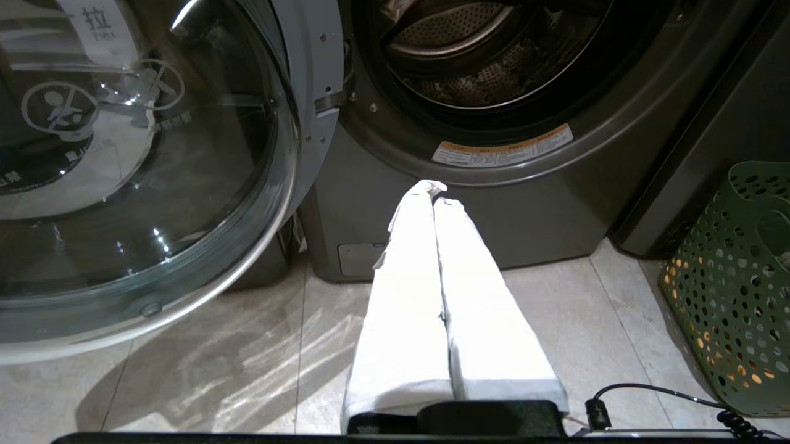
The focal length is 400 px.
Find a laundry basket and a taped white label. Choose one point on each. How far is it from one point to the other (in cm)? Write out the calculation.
Laundry basket: at (725, 276), depth ~ 66.7 cm
Taped white label: at (453, 155), depth ~ 63.9 cm
Offset across the image ~ 50.4 cm
Depth offset = 66.7 - 63.9 = 2.8 cm
Total distance = sqrt(offset across the image**2 + depth offset**2) = sqrt(50.4**2 + 2.8**2) = 50.5 cm
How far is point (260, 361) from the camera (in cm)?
75.0
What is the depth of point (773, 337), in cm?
58.4
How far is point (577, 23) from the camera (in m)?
0.694
